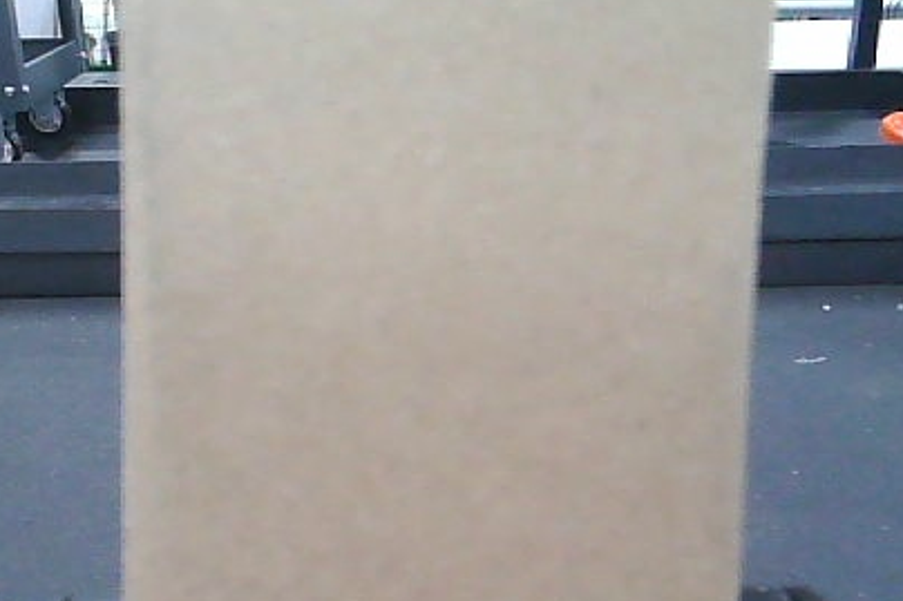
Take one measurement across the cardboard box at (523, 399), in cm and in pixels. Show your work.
Physical size ~ 4.8 cm
Edges: (124, 399), (747, 399)
Size in the image = 747 - 124 = 623 px
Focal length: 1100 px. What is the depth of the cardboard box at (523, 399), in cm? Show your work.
Depth = focal length * physical size / size in the image = 1100 * 4.8 / 623 = 8.5 cm
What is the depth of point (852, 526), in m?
0.620
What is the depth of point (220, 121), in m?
0.083
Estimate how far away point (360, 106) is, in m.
0.083
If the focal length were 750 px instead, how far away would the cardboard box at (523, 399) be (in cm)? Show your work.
Depth = focal length * physical size / size in the image = 750 * 4.8 / 623 = 5.8 cm
